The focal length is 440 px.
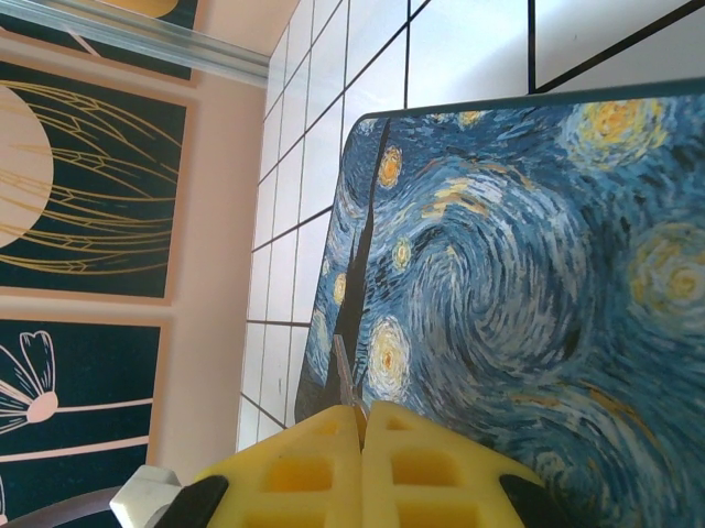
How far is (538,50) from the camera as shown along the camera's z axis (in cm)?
17.9

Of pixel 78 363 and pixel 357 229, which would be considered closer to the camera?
pixel 357 229

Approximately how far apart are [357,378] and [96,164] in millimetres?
649

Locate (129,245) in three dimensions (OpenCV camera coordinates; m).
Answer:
(-0.327, -0.034, 0.636)

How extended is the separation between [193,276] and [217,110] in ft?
0.901

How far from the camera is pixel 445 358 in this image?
0.309 ft

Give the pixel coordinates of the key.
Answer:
[344,380]

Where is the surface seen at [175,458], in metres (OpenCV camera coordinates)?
(-0.258, 0.278, 0.632)

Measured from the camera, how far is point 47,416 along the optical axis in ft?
1.888

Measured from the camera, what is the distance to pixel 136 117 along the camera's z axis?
25.83 inches

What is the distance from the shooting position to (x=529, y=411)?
2.86 inches

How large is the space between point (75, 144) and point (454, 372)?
0.704 meters

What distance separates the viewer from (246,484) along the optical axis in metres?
0.062

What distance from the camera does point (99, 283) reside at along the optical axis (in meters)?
0.616

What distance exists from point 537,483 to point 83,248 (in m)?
0.685

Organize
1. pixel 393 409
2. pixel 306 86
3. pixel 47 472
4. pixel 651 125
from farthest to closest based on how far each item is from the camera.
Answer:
pixel 47 472 → pixel 306 86 → pixel 393 409 → pixel 651 125

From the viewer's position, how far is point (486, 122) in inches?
3.50

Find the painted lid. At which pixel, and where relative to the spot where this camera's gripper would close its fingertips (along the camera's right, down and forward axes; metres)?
(518, 275), offset (0.028, -0.033, -0.015)

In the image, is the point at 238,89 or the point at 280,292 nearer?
the point at 280,292
